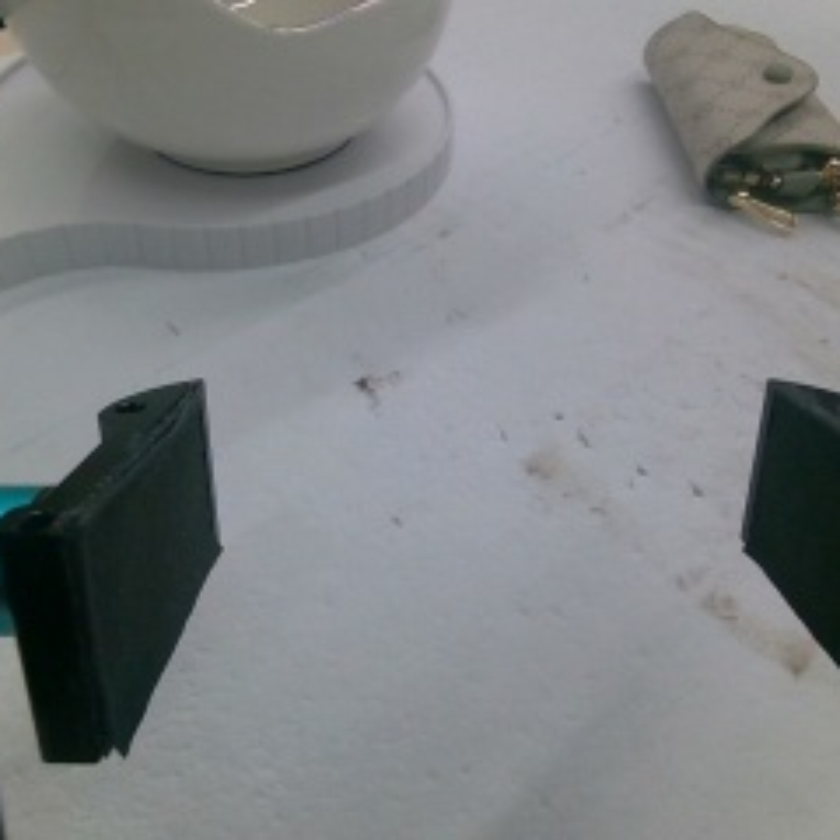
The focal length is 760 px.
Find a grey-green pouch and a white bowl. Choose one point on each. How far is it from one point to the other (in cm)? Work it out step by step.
Grey-green pouch: at (775, 155), depth ~ 26.4 cm
White bowl: at (239, 82), depth ~ 19.8 cm
Offset across the image ~ 17.2 cm
Depth offset = 26.4 - 19.8 = 6.6 cm
Straight-line distance = sqrt(offset across the image**2 + depth offset**2) = sqrt(17.2**2 + 6.6**2) = 18.4 cm
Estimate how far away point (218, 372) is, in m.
0.20
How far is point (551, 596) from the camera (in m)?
0.16
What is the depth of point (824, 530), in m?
0.09
